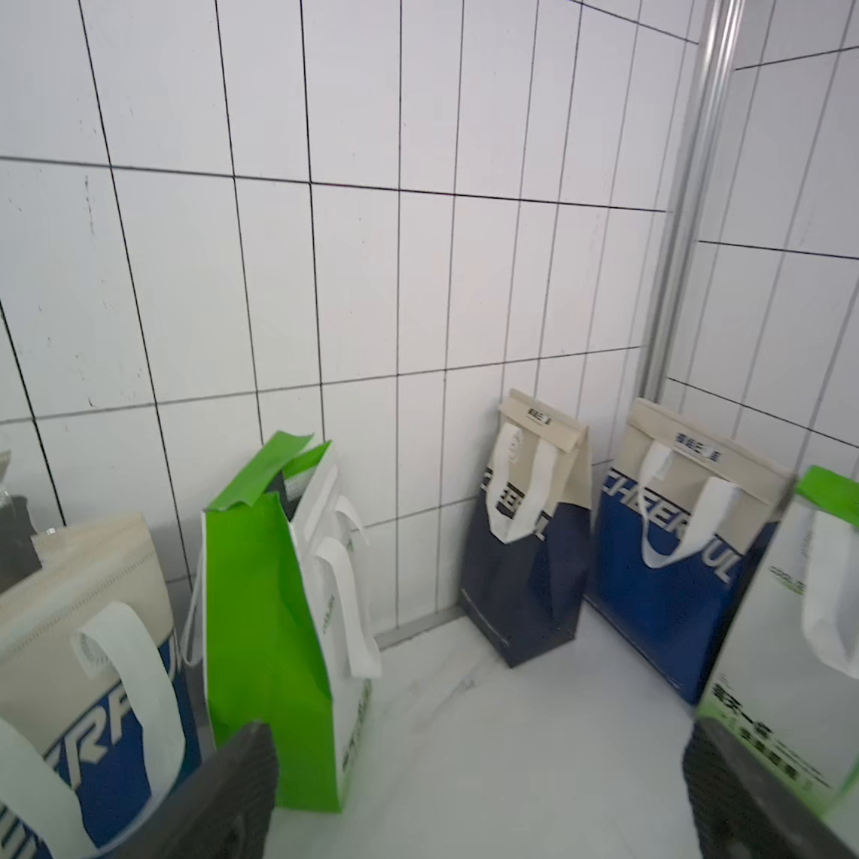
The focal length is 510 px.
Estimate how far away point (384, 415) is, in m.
0.521
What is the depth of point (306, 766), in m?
0.388
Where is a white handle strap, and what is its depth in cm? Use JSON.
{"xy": [365, 660], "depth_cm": 37.9}
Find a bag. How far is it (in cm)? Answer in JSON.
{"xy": [691, 500], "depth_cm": 52.7}
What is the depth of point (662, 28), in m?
0.534
